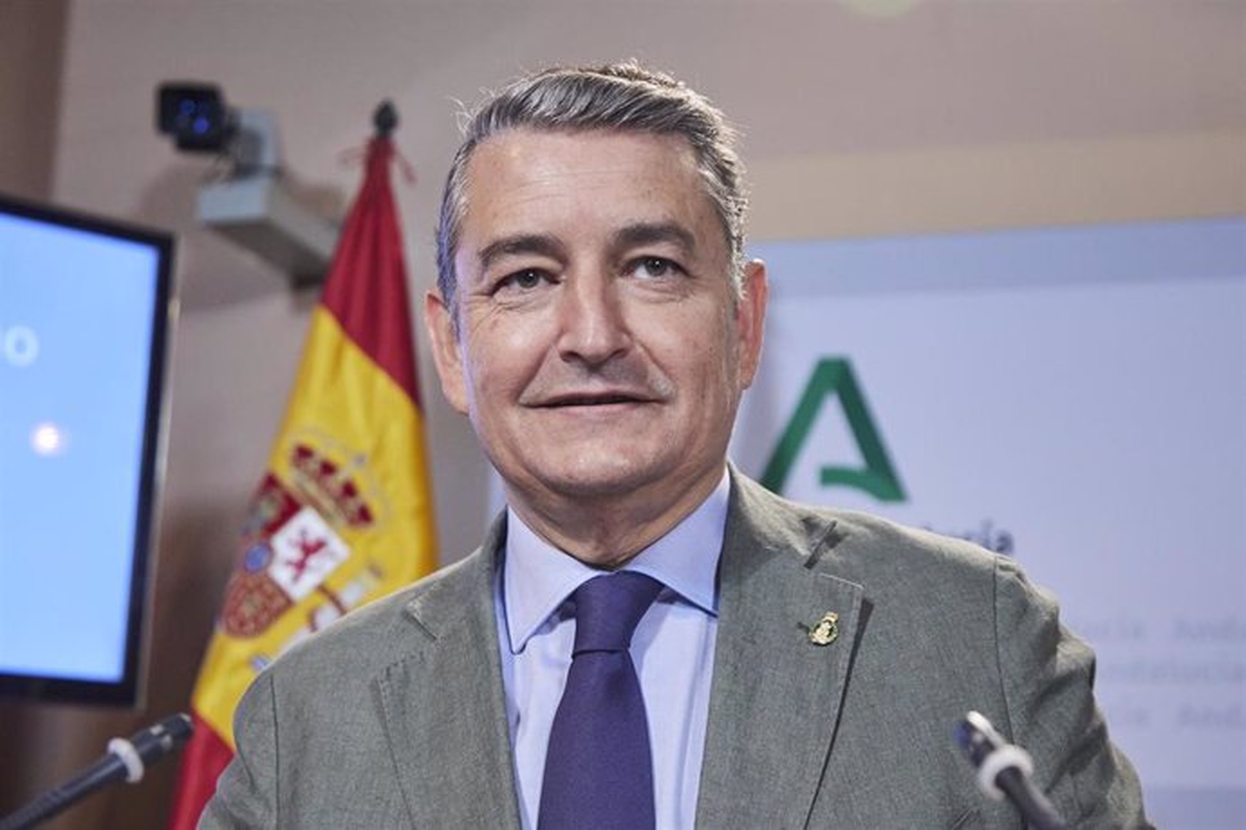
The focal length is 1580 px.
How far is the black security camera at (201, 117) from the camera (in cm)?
327.1
